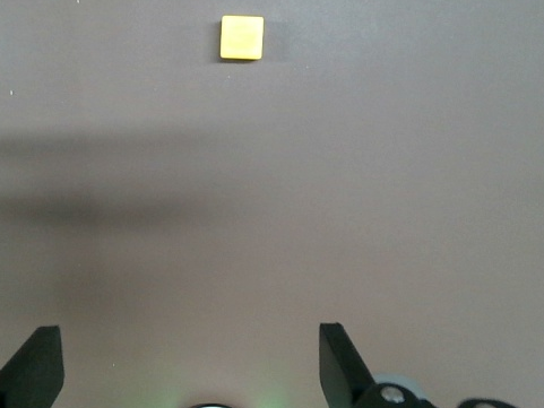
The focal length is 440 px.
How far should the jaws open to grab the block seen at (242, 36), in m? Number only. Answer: 0.054
